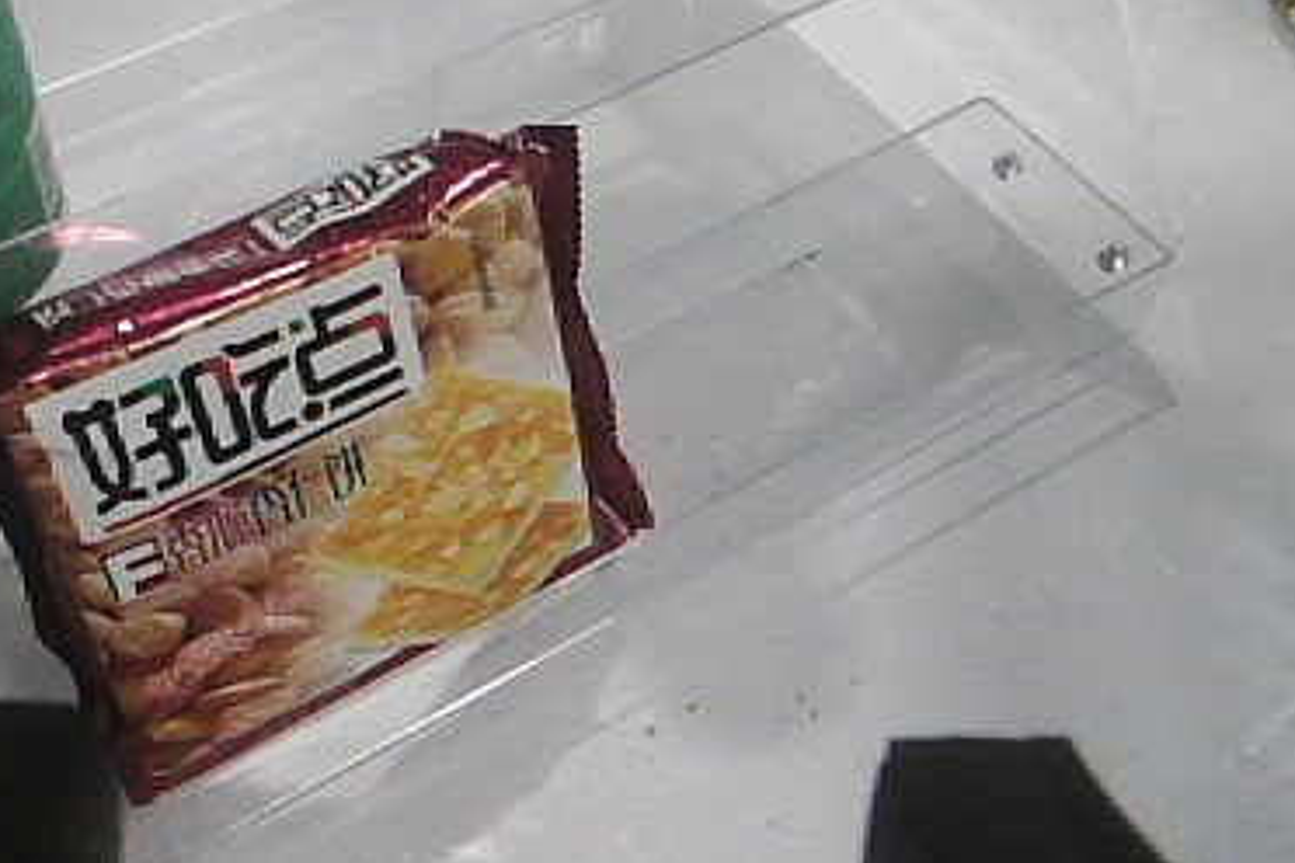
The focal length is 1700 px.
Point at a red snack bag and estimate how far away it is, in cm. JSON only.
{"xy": [287, 450], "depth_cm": 35.4}
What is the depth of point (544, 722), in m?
0.42
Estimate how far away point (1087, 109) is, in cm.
55.3
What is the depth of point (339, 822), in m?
0.41
